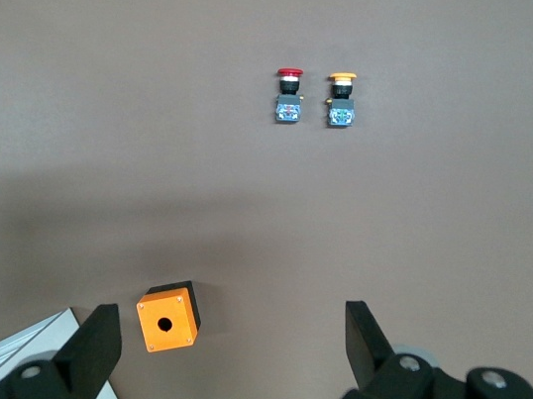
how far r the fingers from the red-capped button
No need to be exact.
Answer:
45 centimeters
